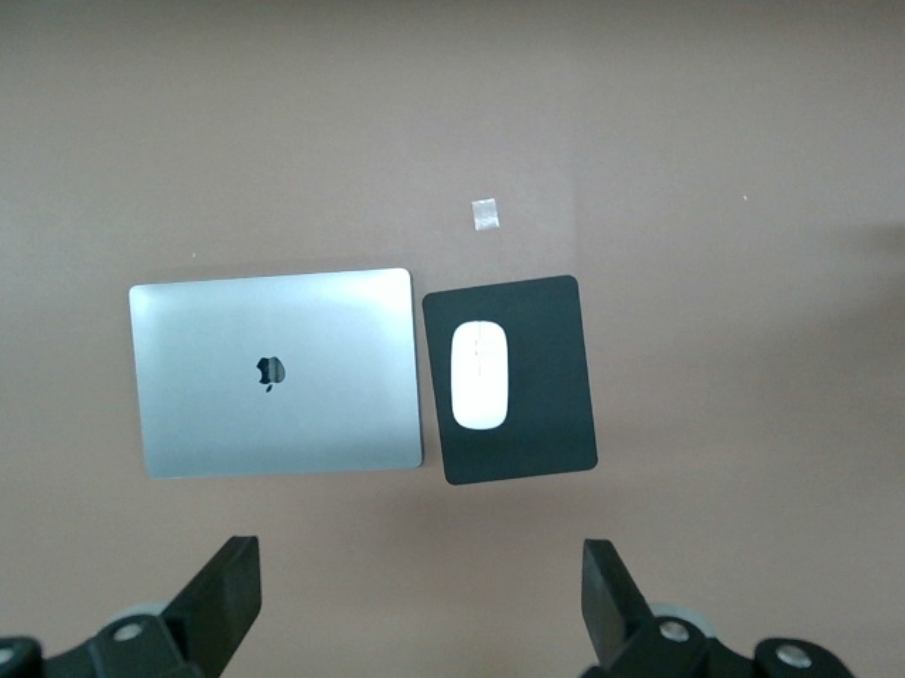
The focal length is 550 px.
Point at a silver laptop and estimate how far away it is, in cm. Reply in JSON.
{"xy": [280, 373], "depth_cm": 57.6}
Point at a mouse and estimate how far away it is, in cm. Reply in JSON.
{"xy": [478, 360], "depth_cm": 56.6}
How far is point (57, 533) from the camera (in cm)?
61.2
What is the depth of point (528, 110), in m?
0.55
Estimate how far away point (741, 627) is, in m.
0.58
